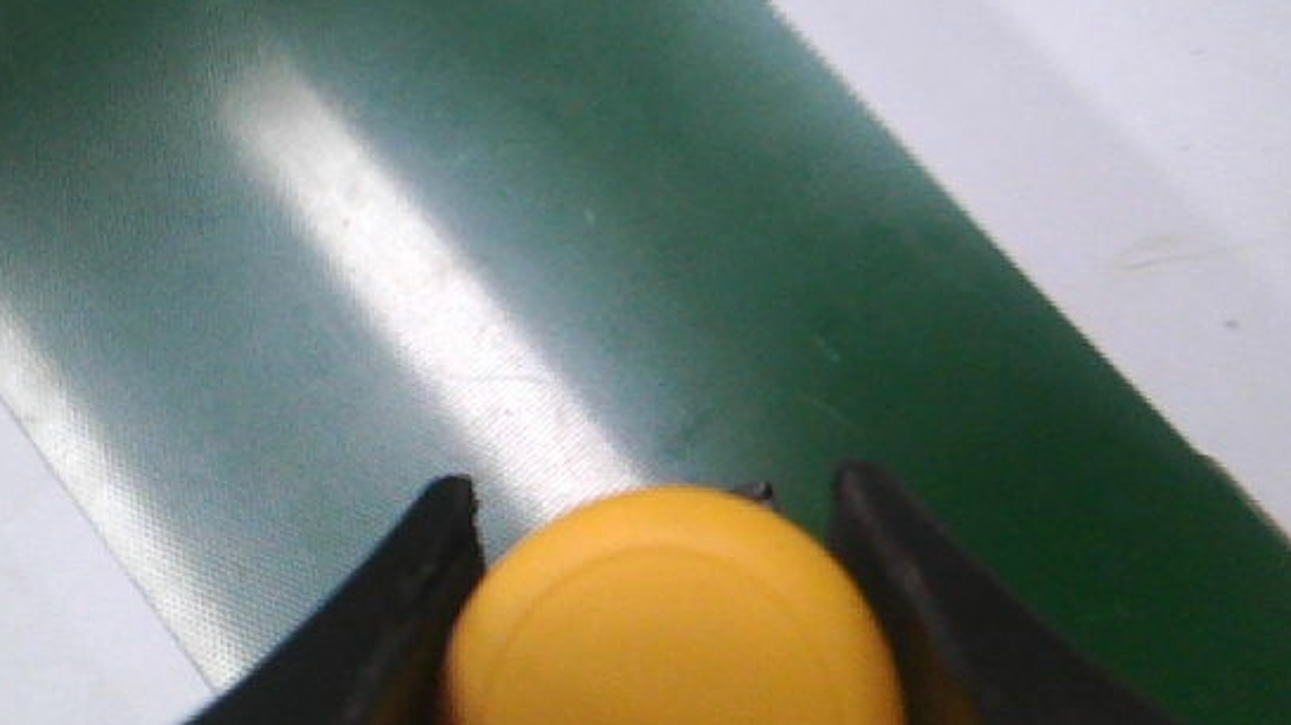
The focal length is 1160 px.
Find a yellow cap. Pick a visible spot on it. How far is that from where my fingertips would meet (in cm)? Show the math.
Where the fingertips would meet: pixel (680, 565), depth ≈ 11.7 cm
Yellow cap: pixel (671, 674), depth ≈ 8.7 cm
Ahead = object depth - fingertip depth = 8.7 - 11.7 = -3.0 cm
Right of the fingertips ≈ -0.1 cm
Down from the fingertips ≈ 0.0 cm
Total distance = √(ahead² + right² + down²) = √((-3.0)² + (-0.1)² + 0.0²) = 3.0 cm
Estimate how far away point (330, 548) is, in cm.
19.1
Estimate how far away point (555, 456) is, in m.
0.195
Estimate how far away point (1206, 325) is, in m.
0.275
